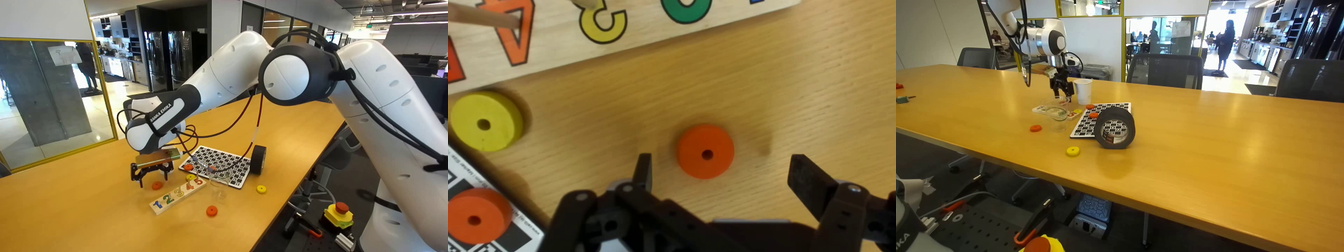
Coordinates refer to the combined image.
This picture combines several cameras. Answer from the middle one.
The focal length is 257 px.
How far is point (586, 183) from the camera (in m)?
0.178
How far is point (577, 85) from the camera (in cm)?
15.5
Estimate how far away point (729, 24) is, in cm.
14.8
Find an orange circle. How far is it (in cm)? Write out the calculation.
Location: (693, 148)
Edges: (675, 151), (734, 151)
Apparent size = 734 - 675 = 59 px
Actual size: about 3.7 cm
Distance from the camera = focal length * actual size / apparent size = 257 * 3.7 / 59 = 16.1 cm
